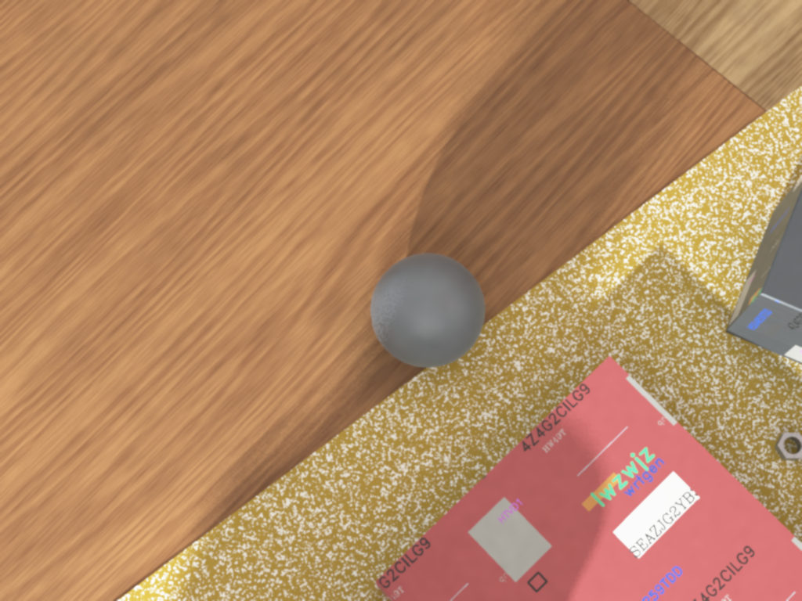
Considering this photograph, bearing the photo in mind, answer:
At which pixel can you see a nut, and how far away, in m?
(782, 450), 0.649 m

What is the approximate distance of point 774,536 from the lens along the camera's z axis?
0.61 m

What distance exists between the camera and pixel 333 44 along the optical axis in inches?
28.40

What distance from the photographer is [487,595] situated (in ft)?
1.99

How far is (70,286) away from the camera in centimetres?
68.3

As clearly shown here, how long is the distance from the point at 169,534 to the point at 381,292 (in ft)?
0.53

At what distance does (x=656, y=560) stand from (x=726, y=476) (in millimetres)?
53

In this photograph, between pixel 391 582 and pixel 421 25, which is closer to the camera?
pixel 391 582

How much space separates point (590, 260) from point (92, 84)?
0.29 metres

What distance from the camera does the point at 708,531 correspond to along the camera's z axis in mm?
614

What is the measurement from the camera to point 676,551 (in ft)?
2.01

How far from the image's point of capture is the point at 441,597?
60.6 cm

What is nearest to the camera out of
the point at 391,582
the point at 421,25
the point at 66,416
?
the point at 391,582

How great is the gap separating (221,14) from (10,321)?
0.20 m

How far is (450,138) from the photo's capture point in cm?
70.6

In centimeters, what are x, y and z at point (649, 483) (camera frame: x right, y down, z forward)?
(11.8, 8.7, 62.1)

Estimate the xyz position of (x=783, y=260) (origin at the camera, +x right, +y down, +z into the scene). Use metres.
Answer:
(0.179, -0.018, 0.611)

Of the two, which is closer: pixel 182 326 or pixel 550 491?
pixel 550 491
